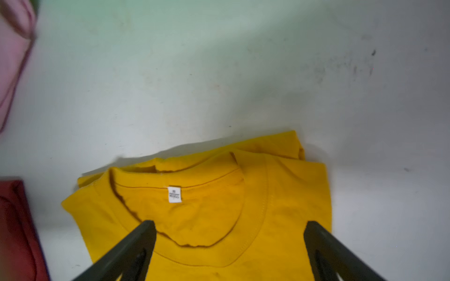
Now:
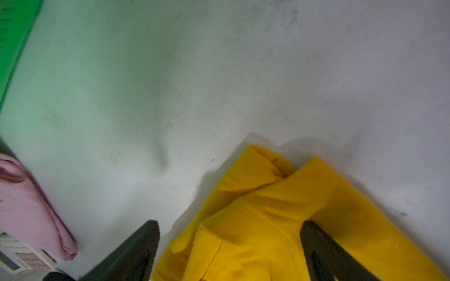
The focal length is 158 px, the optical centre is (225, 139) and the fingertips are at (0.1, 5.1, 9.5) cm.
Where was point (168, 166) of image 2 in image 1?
[192, 113]
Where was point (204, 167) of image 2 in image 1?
[219, 128]
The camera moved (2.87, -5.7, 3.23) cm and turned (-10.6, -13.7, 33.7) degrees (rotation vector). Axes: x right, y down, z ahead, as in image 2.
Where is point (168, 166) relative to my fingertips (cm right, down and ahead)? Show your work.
In image 1: (192, 113)
Lens distortion: small
Corrected for the turn = (192, 113) rotated by (10.6, 13.7, -33.7) degrees = (210, 97)
Parallax in y = 97 − 166 = -69 px
Pixels from centre = 97 − 139 = -42 px
Depth = (focal length × move down − pixels from centre × move ahead) / parallax = (158 × (-5.7) − (-42) × 3.23) / (-69) = (-900.6 − (-135.66)) / (-69) = -764.94 / (-69) = 11.1 cm
Right of the camera ≈ -4.0 cm
Down from the camera ≈ 1.7 cm
Offset = (right, down, depth) − fingertips = (-4.0, 1.7, 11.1) − (0.1, 5.1, 9.5) = (-4.1, -3.4, 1.6) cm
If I closed now, would that point be between the fingertips? no
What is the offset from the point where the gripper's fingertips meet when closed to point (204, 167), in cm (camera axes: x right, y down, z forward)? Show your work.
In image 1: (219, 128)
Lens distortion: small
Corrected for the turn = (219, 128) rotated by (10.6, 13.7, -33.7) degrees = (241, 93)
Parallax in y = 93 − 167 = -74 px
Pixels from centre = 93 − 139 = -46 px
Depth = (focal length × move down − pixels from centre × move ahead) / parallax = (158 × (-5.7) − (-46) × 3.23) / (-74) = (-900.6 − (-148.58)) / (-74) = -752.02 / (-74) = 10.2 cm
Right of the camera = (x − centre x) × depth / focal length = (204 − 225) × 10.2 / 158 = -1.4 cm
Down from the camera = (y − centre y) × depth / focal length = (167 − 139) × 10.2 / 158 = 1.8 cm
Offset = (right, down, depth) − fingertips = (-1.4, 1.8, 10.2) − (0.1, 5.1, 9.5) = (-1.5, -3.3, 0.7) cm
If I closed now, would that point be between the fingertips? no
